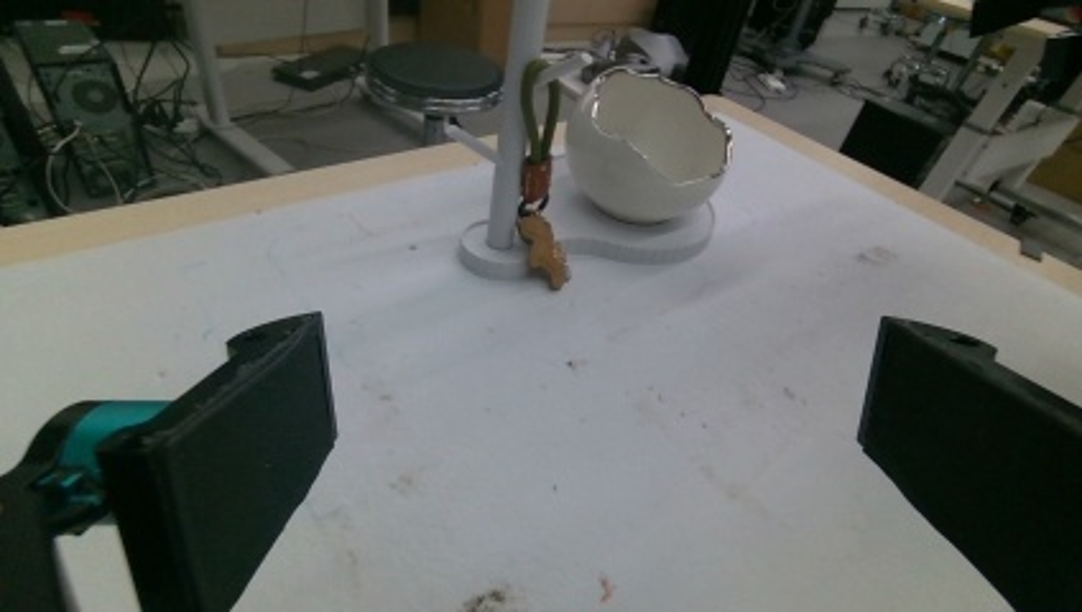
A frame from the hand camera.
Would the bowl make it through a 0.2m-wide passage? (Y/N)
Y.
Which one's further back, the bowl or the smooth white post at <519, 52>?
The bowl.
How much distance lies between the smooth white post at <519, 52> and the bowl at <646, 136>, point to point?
0.196m.
